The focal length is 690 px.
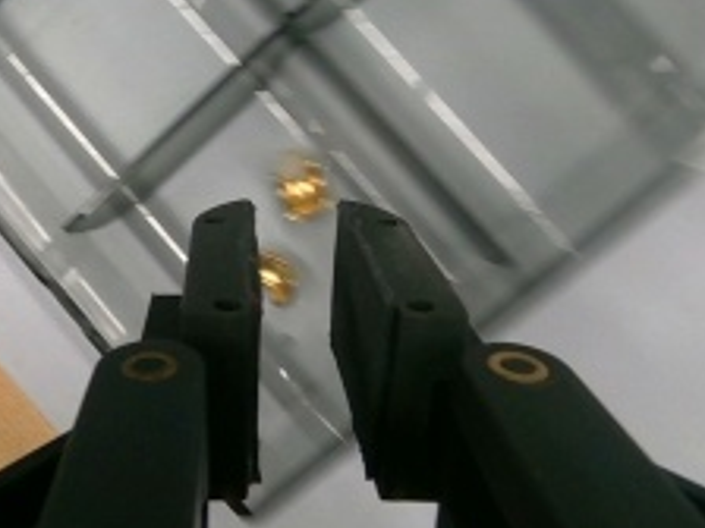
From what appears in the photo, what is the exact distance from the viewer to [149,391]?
0.064 m

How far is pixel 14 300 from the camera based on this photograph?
0.503ft

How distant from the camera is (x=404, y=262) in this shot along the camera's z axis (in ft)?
0.280

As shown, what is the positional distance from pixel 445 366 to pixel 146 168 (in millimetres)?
98

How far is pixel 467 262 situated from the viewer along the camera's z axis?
0.152 m

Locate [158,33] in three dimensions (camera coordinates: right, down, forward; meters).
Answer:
(-0.043, -0.052, 0.146)

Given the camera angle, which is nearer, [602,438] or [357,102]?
[602,438]

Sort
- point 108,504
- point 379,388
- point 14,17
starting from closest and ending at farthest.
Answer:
point 108,504, point 379,388, point 14,17

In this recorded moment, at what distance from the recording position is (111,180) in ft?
0.488

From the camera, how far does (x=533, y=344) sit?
154mm

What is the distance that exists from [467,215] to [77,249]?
87 millimetres

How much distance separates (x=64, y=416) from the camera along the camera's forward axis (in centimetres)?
15.6

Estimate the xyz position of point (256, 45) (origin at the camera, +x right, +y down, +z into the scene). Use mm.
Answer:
(-21, -48, 146)

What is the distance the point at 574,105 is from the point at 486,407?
100 millimetres

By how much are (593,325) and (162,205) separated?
96mm

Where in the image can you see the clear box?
[454, 64]

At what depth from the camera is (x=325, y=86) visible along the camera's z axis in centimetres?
14.7

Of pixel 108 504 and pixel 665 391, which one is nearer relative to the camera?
pixel 108 504
